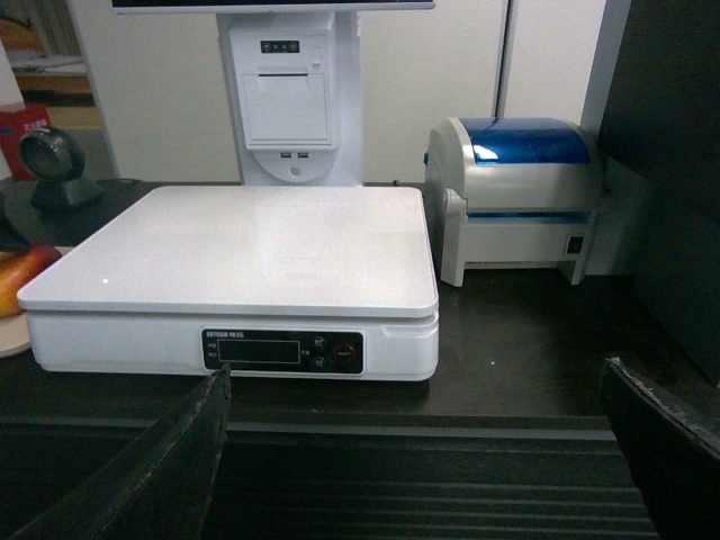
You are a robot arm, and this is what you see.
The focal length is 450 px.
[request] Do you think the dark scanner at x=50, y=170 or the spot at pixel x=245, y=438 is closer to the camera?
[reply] the spot at pixel x=245, y=438
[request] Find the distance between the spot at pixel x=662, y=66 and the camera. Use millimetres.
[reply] approx. 378 millimetres
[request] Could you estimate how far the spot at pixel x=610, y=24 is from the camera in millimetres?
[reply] approx. 468 millimetres
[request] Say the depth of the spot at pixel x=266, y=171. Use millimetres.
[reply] approx. 661 millimetres
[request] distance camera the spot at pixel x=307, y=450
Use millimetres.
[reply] approx. 399 millimetres
